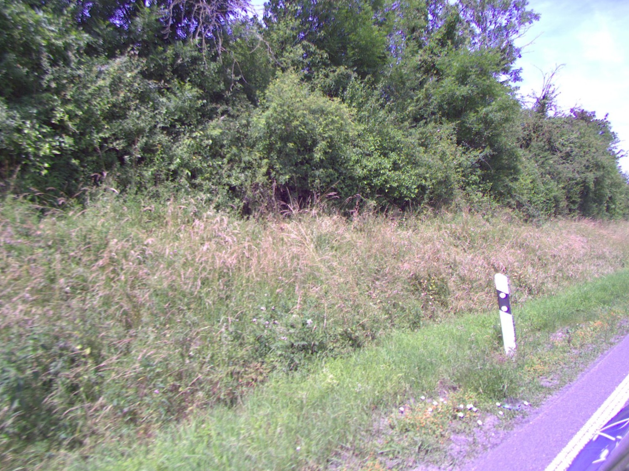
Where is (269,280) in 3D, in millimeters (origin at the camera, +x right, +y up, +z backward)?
(-579, -556, -5293)

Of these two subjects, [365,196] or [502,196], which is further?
[502,196]

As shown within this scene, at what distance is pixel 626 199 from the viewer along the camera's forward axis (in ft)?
131

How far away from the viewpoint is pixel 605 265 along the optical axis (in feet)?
56.2

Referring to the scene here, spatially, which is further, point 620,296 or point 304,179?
point 620,296

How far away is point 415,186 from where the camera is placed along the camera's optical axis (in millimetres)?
12483

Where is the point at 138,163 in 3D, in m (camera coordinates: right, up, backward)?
(-3.14, 1.24, -7.12)

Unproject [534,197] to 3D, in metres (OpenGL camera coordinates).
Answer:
(9.79, 1.65, -19.53)

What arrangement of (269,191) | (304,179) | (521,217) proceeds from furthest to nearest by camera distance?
(521,217), (304,179), (269,191)

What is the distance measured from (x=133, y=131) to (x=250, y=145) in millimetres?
2273

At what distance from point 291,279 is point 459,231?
7532mm

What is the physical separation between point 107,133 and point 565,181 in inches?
903

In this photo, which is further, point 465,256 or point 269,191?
point 465,256

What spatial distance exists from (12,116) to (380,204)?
8.42 meters

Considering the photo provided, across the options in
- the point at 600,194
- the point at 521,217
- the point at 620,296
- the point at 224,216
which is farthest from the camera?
the point at 600,194

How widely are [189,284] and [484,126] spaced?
14.0 metres

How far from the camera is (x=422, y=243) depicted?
980cm

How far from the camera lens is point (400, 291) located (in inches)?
292

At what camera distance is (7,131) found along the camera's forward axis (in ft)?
16.2

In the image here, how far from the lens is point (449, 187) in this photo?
12.9m

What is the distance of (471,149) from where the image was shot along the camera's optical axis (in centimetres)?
1655

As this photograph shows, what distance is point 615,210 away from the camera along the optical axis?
36604 millimetres

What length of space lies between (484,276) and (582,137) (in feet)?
75.0
